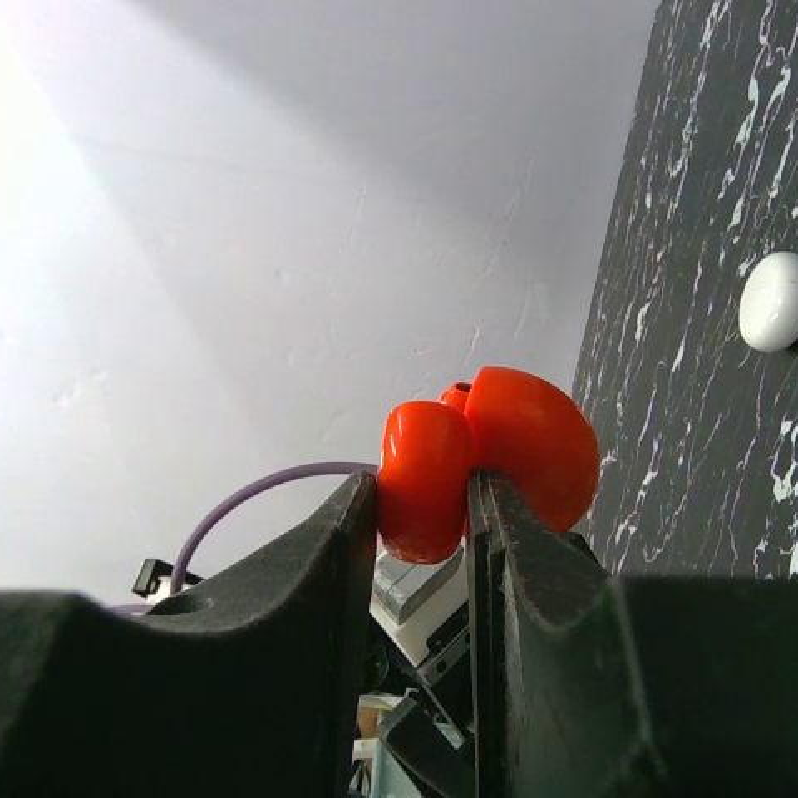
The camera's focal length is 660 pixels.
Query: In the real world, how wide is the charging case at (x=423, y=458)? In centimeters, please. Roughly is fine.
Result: 2 centimeters
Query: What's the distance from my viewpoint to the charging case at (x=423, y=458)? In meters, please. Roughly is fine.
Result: 0.13 meters
